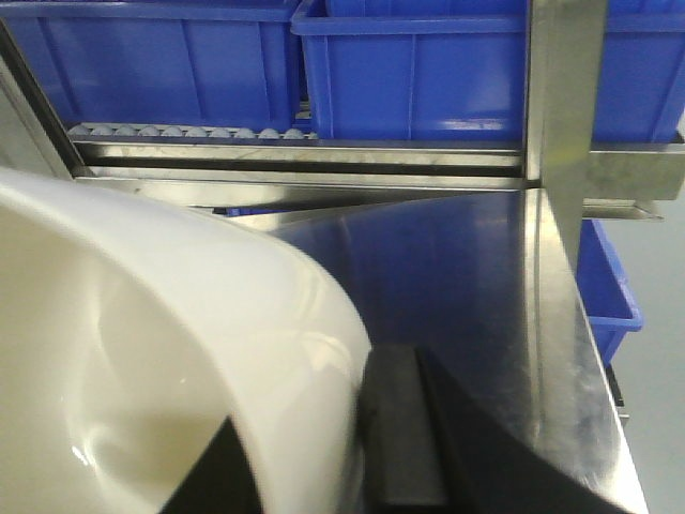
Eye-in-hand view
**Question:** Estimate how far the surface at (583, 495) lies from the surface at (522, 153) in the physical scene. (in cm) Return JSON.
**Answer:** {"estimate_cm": 58.9}

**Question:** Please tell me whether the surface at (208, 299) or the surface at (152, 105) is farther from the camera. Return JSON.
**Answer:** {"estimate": "surface at (152, 105)"}

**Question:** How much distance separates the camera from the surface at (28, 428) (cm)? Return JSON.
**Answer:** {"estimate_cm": 15.9}

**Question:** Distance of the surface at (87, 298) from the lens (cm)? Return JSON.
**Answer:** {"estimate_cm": 16.3}

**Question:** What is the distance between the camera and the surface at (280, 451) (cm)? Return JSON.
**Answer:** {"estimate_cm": 7.8}

